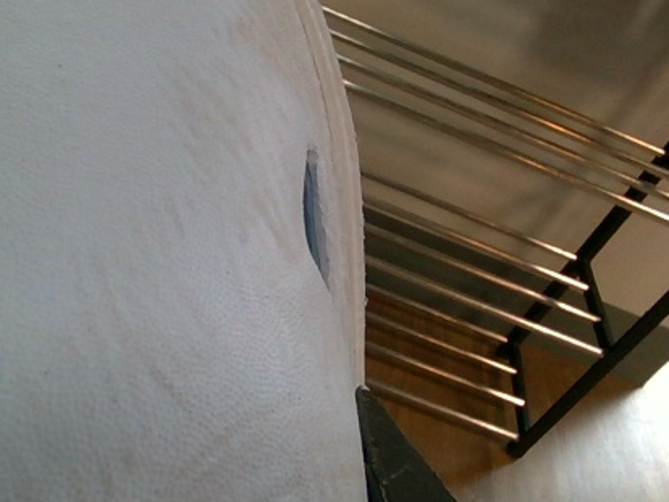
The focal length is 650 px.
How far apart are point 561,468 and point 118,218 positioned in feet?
2.77

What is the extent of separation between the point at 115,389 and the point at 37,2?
0.05m

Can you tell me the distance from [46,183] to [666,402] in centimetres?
109.2

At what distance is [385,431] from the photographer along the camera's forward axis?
0.259 feet

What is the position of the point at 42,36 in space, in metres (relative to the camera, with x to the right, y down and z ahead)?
(-0.033, -0.024, 0.070)

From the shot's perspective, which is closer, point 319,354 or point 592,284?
point 319,354

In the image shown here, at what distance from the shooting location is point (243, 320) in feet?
0.22

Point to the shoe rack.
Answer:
(605, 291)

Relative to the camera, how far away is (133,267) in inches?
2.41

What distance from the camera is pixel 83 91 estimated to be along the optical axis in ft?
0.22

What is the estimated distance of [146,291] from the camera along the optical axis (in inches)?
2.40

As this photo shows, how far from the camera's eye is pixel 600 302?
2.422 ft

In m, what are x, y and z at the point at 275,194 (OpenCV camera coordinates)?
(-0.007, -0.007, 0.076)

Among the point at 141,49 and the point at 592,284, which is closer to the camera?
the point at 141,49

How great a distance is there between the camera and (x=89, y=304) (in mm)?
58

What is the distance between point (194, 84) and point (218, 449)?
42 mm

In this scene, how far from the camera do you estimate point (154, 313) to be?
6.1 centimetres

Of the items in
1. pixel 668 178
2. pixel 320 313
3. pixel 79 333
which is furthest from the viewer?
pixel 668 178
